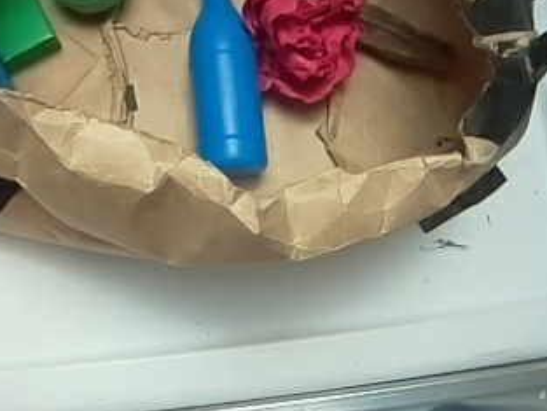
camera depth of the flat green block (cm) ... 27.4
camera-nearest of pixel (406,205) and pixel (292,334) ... pixel (406,205)
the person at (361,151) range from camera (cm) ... Not in view
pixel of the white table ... (214,324)
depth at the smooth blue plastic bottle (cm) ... 27.3
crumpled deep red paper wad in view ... True
